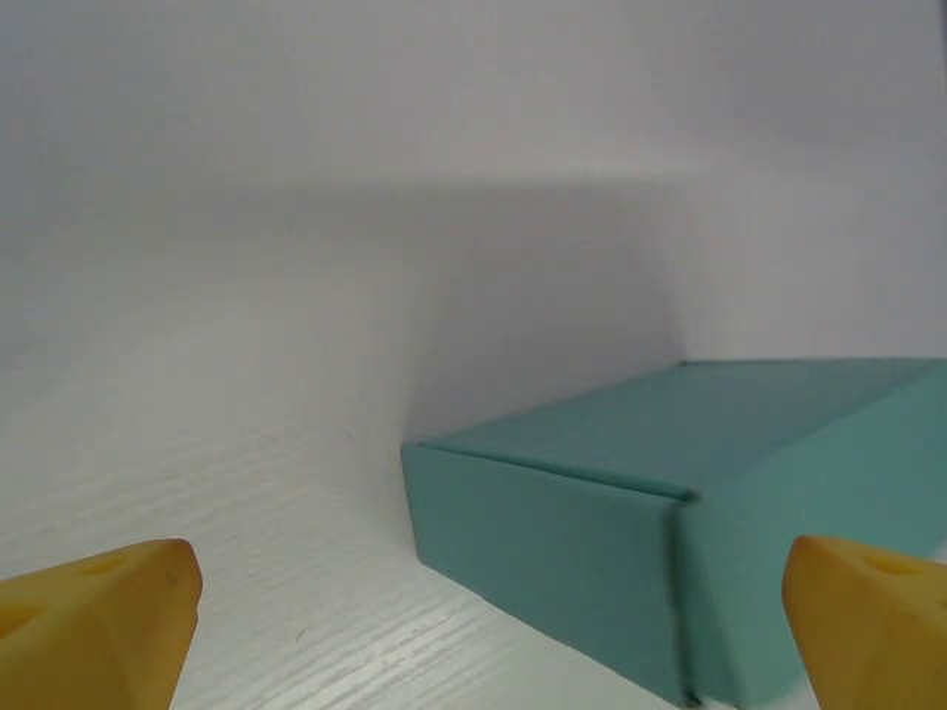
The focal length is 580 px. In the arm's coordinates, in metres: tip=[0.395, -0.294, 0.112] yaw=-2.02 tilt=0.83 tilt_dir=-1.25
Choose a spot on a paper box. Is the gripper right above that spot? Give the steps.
Paper box: at (696, 502)
Where the gripper would land: (284, 496)
Offset right in the image ≈ 0.037 m
Offset up in the image ≈ 0.009 m
Image right, in the arm's axes = (cos(yaw), sin(yaw)) = (cos(-2.02), sin(-2.02)) = (-0.434, -0.901)
Image up, in the arm's axes = (-sin(yaw), cos(yaw)) = (0.901, -0.434)
Move = offset right × image right + offset up × image up = 0.037 × (-0.434, -0.901) + 0.009 × (0.901, -0.434) = (-0.008, -0.037) m
New position = tip + move = (0.395, -0.294) + (-0.008, -0.037) = (0.387, -0.331) m
Distance to move = √((-0.008)² + (-0.037)²) = 0.038 m
Lined up (within 0.02 m)? 0.038 ≥ 0.02, so no
